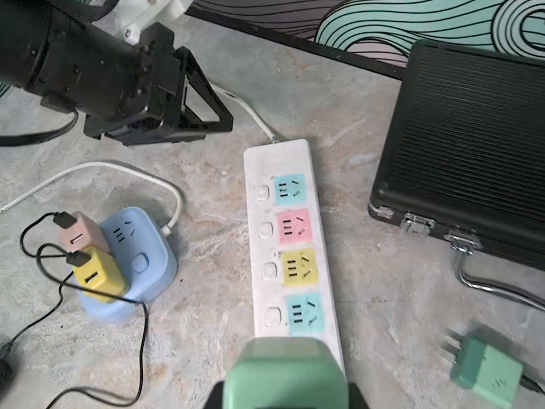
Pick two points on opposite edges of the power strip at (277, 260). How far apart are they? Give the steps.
Actual span ≈ 7.7 cm
Edge pixels: (250, 265), (325, 254)
Apparent span = √((325 - 250)² + (265 - 254)²) = 76 px
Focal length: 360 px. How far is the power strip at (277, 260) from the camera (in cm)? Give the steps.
Distance from the camera = focal length × actual span / apparent span = 360 × 7.7 / 76 = 36.5 cm
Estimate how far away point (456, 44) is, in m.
0.421
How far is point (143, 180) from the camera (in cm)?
45.4
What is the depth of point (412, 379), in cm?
33.8
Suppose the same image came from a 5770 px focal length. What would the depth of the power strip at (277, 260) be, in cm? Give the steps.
Distance from the camera = focal length × actual span / apparent span = 5770 × 7.7 / 76 = 584.6 cm
